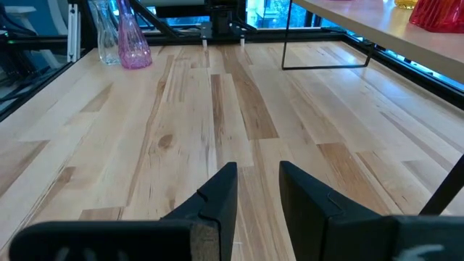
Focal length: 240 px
How far must you still advance to be level with the red vase located at x=437, y=15 in mm? A rough figure will do.
approx. 140 millimeters
Is moving up or moving down in the wrist cam view what aims the gripper at the red vase located at x=437, y=15?
up
What lateral offset separates the red vase located at x=437, y=15 from the gripper's fingertips in mm? A rough figure will do.
right by 172 millimeters
